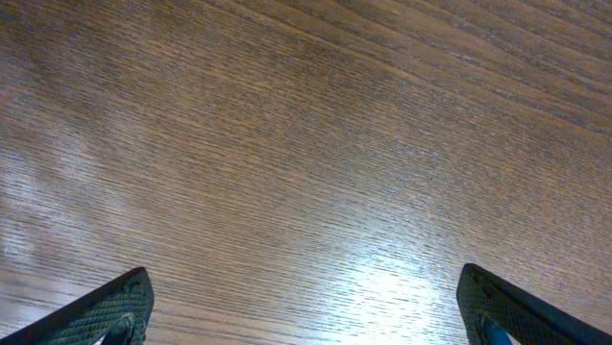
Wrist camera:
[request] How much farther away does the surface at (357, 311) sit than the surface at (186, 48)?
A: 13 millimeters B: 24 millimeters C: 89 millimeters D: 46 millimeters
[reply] D
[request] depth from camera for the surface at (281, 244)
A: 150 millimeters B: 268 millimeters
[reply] A
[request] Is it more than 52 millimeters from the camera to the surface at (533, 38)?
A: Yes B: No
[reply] A
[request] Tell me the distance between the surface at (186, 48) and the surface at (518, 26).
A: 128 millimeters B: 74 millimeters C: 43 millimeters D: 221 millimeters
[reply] A
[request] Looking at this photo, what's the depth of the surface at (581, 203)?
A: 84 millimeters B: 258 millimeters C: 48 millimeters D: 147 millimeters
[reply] D
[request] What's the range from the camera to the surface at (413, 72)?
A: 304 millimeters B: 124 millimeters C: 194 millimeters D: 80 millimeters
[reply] B
